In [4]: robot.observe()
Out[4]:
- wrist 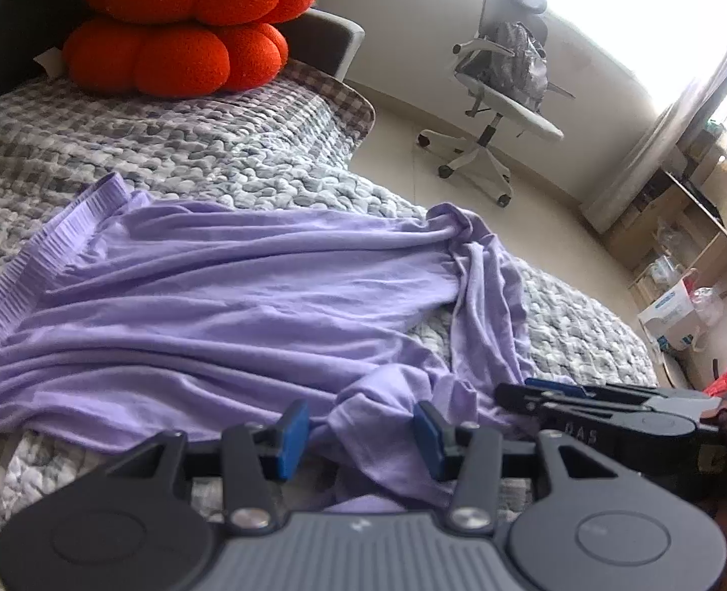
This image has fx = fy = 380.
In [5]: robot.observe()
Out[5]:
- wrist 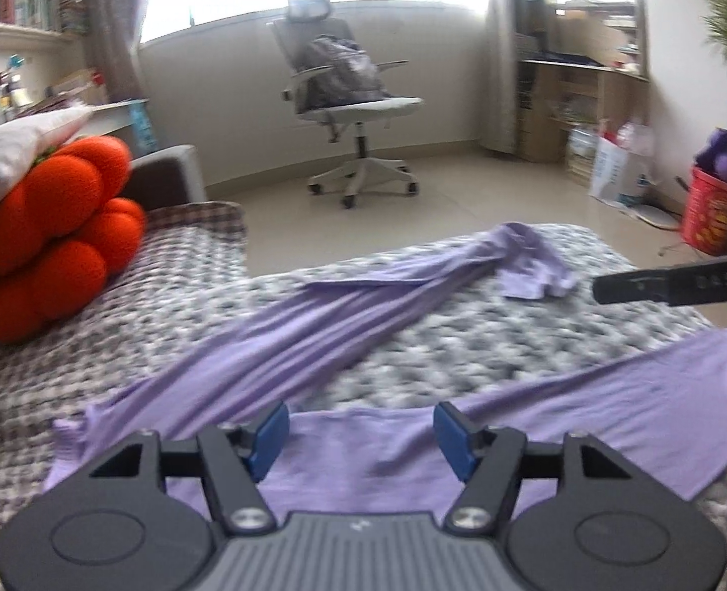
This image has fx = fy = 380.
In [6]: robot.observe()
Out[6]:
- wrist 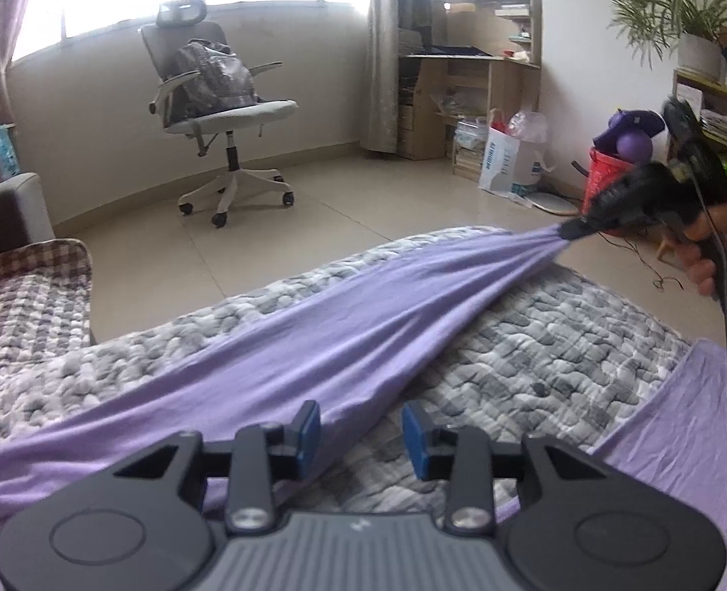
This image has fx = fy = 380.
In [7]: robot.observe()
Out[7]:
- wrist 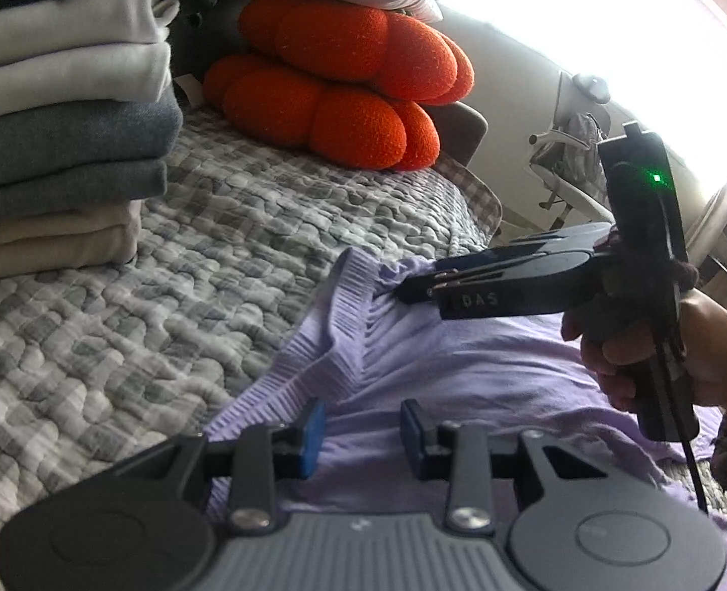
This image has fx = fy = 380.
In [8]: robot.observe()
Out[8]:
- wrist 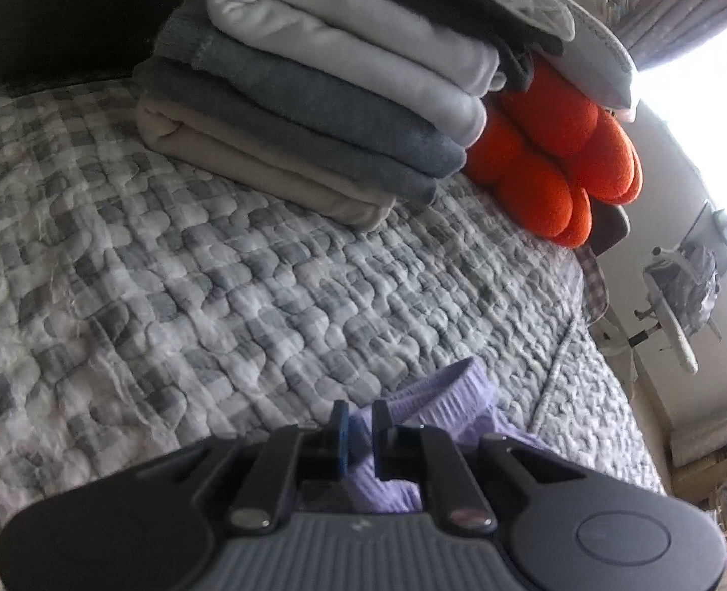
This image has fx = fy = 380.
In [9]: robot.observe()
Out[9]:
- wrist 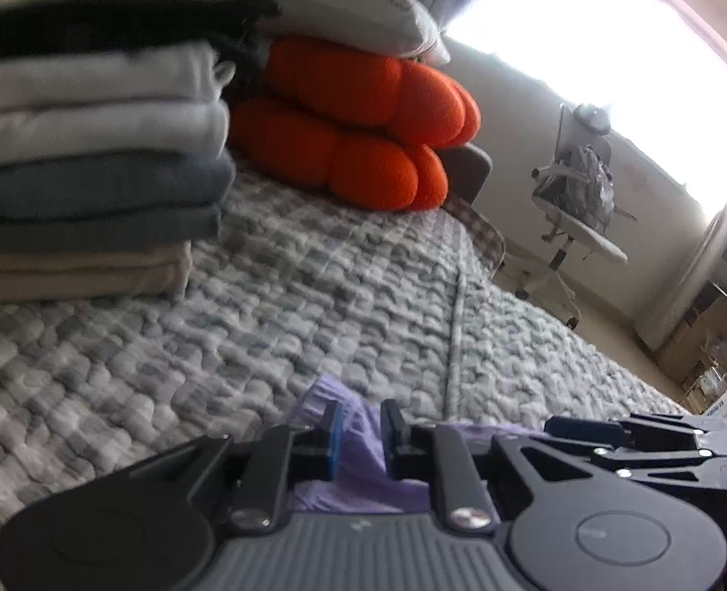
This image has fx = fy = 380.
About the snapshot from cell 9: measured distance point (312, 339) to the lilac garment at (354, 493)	5.0 inches
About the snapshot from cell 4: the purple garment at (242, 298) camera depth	8.4 inches
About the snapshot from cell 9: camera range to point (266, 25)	17.2 inches
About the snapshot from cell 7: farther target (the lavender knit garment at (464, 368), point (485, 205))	point (485, 205)
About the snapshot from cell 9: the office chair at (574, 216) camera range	61.4 inches
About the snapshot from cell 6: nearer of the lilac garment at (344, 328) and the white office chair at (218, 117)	the lilac garment
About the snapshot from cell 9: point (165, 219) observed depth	7.8 inches
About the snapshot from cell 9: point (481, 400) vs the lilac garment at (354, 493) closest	the lilac garment at (354, 493)
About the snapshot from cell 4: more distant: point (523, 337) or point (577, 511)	point (523, 337)
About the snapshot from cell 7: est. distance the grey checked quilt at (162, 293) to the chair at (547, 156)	72.1 inches
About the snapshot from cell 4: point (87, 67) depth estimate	13.0 inches
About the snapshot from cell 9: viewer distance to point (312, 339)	10.2 inches
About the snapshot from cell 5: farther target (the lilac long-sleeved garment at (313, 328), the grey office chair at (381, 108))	the grey office chair
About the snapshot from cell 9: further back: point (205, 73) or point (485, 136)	point (485, 136)
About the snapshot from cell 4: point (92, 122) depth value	12.6 inches
